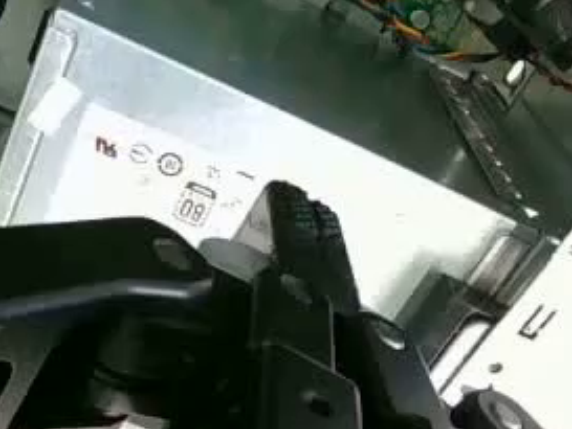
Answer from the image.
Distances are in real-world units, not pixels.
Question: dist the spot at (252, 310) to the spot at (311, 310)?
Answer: 0.9 cm

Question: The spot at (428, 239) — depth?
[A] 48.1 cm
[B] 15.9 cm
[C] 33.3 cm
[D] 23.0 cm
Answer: [D]

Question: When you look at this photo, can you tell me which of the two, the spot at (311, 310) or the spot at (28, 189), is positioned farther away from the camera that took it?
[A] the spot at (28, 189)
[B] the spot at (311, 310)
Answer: [A]

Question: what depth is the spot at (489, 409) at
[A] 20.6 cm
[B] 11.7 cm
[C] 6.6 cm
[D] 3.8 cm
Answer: [B]

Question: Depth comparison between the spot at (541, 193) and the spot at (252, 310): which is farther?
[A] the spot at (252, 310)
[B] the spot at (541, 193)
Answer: [B]

